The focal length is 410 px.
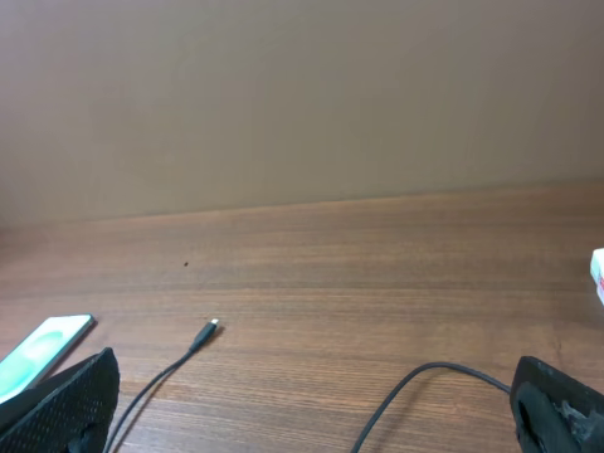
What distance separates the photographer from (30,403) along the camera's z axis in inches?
2.73

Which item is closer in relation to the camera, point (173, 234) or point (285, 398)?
point (285, 398)

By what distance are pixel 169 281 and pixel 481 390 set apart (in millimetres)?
391

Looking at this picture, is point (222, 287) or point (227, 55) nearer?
point (222, 287)

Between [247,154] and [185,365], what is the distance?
0.370m

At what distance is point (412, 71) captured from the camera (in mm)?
537

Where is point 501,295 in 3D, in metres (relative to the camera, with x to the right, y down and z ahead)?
(0.189, 0.065, 0.378)

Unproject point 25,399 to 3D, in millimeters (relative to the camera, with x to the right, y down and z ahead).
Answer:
(-47, 29, 70)

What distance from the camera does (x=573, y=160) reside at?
535 millimetres

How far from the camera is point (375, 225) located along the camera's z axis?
21.67 inches

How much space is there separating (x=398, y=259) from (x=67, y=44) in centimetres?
60.9

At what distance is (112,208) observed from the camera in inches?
31.23

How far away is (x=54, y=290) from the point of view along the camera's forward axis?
0.584m

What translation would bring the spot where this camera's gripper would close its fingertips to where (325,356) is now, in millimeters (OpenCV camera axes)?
(18, 79, 261)

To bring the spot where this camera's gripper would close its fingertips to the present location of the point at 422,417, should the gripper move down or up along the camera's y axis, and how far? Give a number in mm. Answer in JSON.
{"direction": "down", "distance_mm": 100}

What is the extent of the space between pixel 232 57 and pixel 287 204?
0.240 meters

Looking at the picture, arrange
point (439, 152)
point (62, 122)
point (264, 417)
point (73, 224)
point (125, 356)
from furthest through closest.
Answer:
point (73, 224), point (62, 122), point (439, 152), point (125, 356), point (264, 417)

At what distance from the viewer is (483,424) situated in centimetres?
26.9

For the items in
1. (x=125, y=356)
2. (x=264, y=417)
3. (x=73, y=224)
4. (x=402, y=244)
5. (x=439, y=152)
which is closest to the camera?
(x=264, y=417)

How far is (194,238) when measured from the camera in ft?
2.087

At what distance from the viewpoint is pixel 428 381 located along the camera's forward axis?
31.0 cm

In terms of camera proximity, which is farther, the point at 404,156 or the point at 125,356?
the point at 404,156

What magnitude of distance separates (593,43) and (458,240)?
0.940 ft

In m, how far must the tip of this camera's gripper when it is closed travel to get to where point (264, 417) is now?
0.249

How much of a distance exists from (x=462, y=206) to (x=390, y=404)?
33.1 cm

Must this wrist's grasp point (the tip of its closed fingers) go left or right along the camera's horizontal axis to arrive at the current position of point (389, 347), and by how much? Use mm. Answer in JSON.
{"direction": "right", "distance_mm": 73}

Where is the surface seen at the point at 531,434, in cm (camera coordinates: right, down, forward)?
(4.9, 4.5, 8.5)
